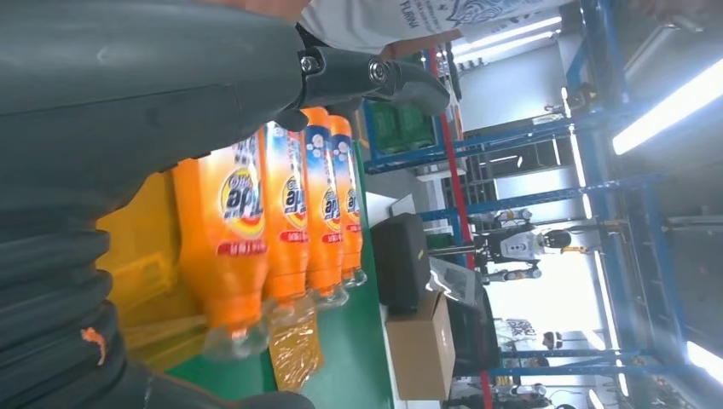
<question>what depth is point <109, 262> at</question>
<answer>289 mm</answer>
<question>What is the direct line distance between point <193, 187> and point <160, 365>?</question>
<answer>162 mm</answer>
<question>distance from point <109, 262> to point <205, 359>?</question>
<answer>142 mm</answer>
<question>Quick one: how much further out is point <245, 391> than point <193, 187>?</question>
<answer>86 mm</answer>
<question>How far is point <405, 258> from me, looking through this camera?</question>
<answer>936 mm</answer>
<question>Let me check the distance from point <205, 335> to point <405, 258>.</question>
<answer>623 mm</answer>
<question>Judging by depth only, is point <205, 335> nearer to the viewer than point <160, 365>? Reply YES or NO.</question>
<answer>NO</answer>
